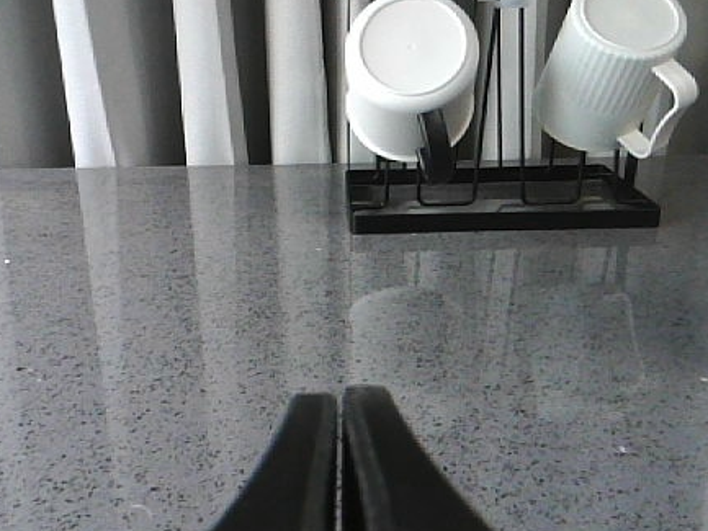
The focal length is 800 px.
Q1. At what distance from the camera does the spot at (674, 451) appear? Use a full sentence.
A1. Looking through the camera, the spot at (674, 451) is about 33.2 centimeters away.

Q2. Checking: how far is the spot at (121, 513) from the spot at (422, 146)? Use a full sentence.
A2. Taking depth into account, the spot at (121, 513) and the spot at (422, 146) are 32.7 centimeters apart.

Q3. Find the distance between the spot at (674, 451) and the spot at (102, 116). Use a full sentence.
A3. The distance of the spot at (674, 451) from the spot at (102, 116) is about 60.7 centimeters.

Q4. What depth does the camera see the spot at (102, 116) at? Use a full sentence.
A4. Along the camera's viewing axis, the spot at (102, 116) is 76.1 centimeters out.

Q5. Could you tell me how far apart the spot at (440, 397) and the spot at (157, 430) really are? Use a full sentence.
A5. As the crow flies, the spot at (440, 397) to the spot at (157, 430) is 12.8 centimeters.

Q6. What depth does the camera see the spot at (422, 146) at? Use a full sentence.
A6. The spot at (422, 146) is at a depth of 54.6 centimeters.

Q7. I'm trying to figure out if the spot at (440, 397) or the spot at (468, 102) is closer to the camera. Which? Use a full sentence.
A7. In the depth comparison of the spot at (440, 397) and the spot at (468, 102), the closer one is the spot at (440, 397).

